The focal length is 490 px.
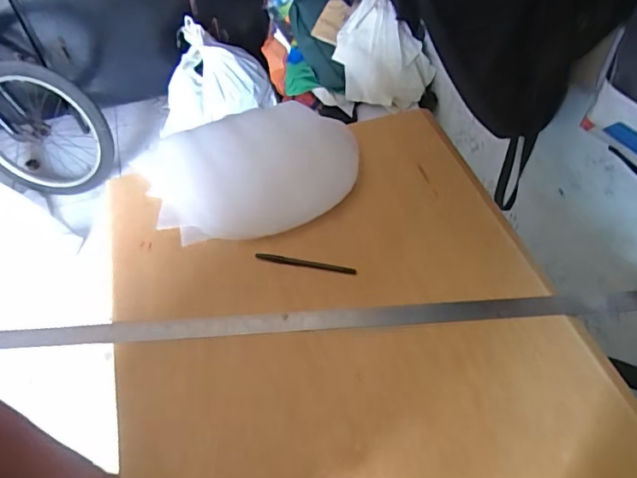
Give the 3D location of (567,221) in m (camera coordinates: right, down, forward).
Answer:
(0.538, -0.038, 1.035)

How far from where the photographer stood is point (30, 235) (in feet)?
5.70

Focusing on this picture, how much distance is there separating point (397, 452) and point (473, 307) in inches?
8.34

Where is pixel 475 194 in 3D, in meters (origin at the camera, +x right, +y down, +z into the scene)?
(0.245, -0.070, 0.749)

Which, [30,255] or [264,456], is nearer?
[264,456]

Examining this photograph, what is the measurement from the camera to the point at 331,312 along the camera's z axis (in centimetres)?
65.3

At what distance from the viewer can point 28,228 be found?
1748 millimetres

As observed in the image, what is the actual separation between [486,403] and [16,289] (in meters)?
1.72

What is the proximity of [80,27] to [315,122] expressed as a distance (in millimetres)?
1627

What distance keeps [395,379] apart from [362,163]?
1.162 feet

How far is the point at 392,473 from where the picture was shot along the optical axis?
1.742 ft

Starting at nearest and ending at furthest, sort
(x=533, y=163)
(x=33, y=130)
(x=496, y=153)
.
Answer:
(x=533, y=163)
(x=496, y=153)
(x=33, y=130)

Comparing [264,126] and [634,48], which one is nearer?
[634,48]

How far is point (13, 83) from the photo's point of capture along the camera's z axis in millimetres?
1639

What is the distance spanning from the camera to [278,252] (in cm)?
70.9

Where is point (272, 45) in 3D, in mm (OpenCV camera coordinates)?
(-151, -641, 1614)

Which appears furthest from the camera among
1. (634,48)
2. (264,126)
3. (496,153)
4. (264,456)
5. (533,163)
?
(496,153)

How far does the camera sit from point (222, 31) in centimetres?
181.3

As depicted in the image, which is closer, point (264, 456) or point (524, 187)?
point (264, 456)

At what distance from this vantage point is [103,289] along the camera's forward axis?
1693mm

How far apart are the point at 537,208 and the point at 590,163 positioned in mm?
215

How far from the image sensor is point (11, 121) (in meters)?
1.67

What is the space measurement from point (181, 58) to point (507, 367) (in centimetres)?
151.1
